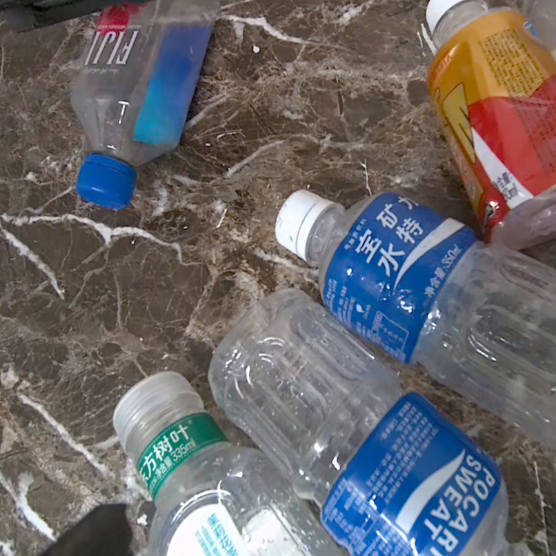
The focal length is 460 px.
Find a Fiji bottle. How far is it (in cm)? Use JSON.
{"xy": [143, 81], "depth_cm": 27.7}
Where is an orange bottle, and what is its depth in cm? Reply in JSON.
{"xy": [515, 132], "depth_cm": 19.6}
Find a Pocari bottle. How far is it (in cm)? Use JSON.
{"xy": [415, 497], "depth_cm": 16.1}
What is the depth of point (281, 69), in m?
0.312
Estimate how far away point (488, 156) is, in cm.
20.1
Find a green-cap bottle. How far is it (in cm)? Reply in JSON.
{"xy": [213, 533], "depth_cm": 17.7}
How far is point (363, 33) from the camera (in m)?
0.305
